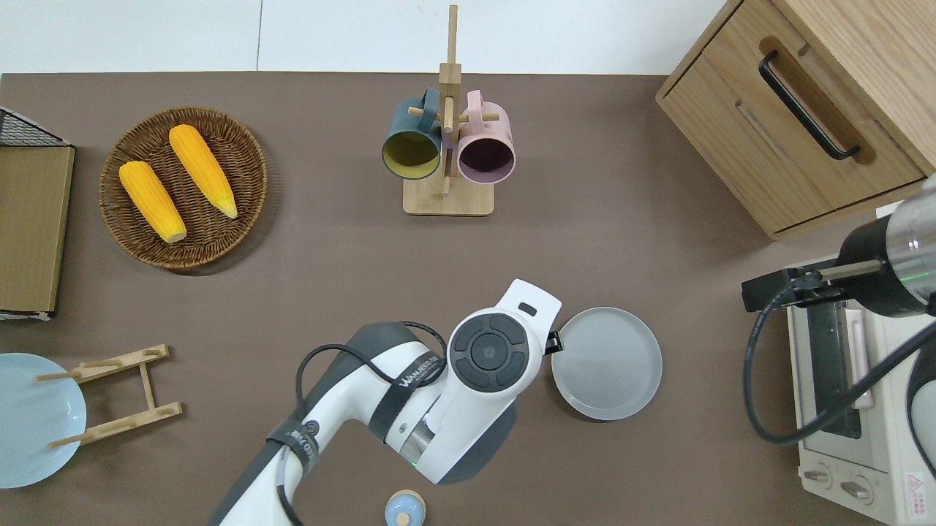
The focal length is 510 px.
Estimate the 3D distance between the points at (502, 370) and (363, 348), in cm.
13.8
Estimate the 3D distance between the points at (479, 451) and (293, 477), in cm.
15.7
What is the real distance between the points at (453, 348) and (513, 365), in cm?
5.3
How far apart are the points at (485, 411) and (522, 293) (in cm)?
18.2
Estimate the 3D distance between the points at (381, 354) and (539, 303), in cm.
19.7
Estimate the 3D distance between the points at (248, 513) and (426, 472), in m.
0.152
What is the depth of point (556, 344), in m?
0.661
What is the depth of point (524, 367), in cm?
42.8
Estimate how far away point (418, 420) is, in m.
0.457
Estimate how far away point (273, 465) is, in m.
0.406
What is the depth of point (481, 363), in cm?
42.6
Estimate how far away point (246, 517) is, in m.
0.373
